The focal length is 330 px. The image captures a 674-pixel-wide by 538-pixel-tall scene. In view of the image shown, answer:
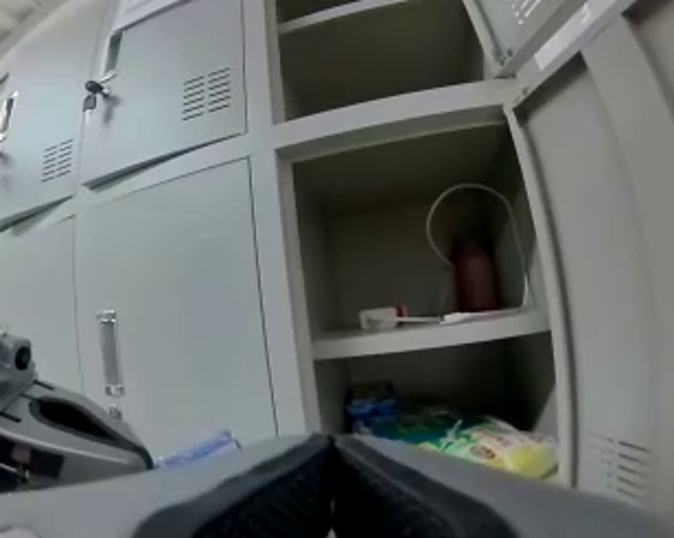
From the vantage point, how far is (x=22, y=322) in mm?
410

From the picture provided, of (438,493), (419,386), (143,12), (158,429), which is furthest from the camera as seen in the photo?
(419,386)

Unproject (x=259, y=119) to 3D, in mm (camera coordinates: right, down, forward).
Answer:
(-87, -169, 349)

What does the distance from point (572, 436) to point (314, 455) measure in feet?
0.994

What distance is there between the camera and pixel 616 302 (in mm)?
215

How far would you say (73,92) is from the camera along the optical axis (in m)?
0.428

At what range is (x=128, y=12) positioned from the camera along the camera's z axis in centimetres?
41.0

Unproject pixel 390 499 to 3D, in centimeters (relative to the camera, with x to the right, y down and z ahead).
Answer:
(1.3, 5.6, 7.0)

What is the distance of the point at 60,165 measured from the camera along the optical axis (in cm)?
41.4

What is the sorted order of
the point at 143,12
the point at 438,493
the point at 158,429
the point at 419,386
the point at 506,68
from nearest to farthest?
1. the point at 438,493
2. the point at 506,68
3. the point at 158,429
4. the point at 143,12
5. the point at 419,386

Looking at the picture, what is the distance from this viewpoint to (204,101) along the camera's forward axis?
1.199ft

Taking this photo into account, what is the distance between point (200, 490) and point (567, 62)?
33.7 centimetres

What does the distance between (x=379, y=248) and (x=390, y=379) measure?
28.6cm

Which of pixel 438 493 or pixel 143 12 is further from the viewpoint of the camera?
pixel 143 12

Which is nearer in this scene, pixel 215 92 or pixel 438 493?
pixel 438 493

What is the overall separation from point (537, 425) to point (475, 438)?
0.144m

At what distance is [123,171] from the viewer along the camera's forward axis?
379 mm

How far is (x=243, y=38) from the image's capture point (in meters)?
0.369

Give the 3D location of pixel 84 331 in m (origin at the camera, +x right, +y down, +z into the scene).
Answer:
(-0.342, 0.084, 0.377)

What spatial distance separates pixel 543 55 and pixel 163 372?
1.692 feet

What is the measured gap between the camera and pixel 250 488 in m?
0.063

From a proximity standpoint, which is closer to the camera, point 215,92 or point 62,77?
point 215,92

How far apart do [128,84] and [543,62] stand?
1.693ft
